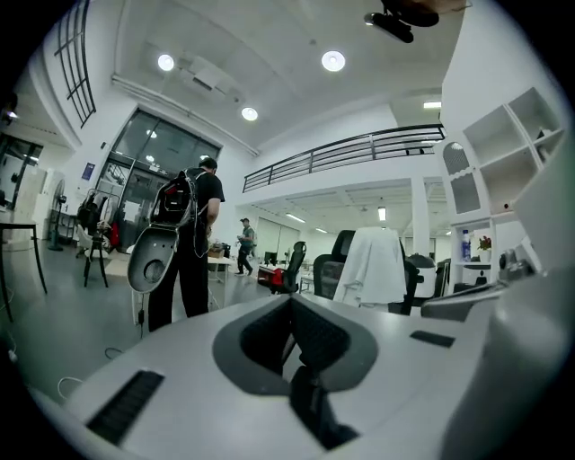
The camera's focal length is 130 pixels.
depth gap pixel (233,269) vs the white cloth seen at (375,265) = 3.44 metres
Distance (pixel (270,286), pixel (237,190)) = 3.71 metres
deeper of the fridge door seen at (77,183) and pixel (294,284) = No fridge door visible
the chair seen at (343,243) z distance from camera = 0.64 metres
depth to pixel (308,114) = 3.31 metres
